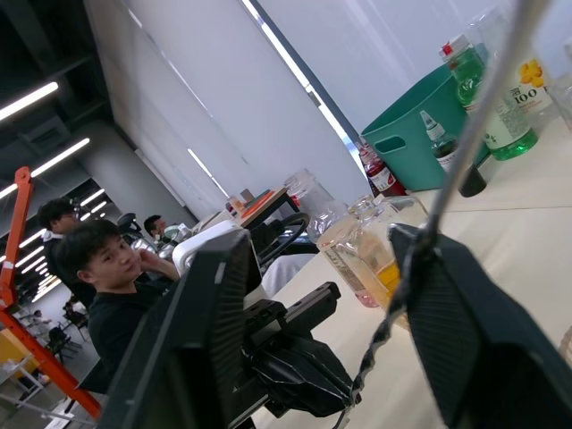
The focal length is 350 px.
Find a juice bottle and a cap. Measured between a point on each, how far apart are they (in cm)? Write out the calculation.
Juice bottle: pixel (509, 136), depth ≈ 51.1 cm
Cap: pixel (458, 44), depth ≈ 50.3 cm
Gap in the image plane ≈ 15.4 cm
Depth gap = 51.1 - 50.3 = 0.8 cm
Distance = √(gap in the image plane² + depth gap²) = √(15.4² + 0.8²) = 15.4 cm
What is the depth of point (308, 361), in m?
0.17
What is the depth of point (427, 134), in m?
0.55
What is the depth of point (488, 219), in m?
0.44
